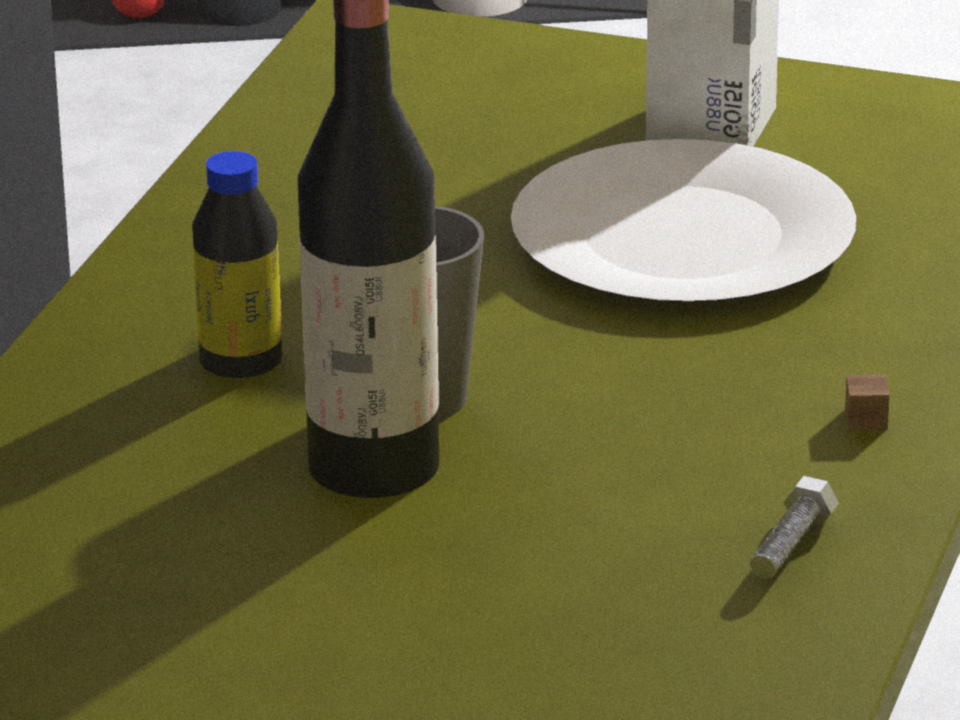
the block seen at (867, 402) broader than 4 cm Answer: no
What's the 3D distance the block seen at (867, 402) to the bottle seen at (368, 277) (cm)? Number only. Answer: 32
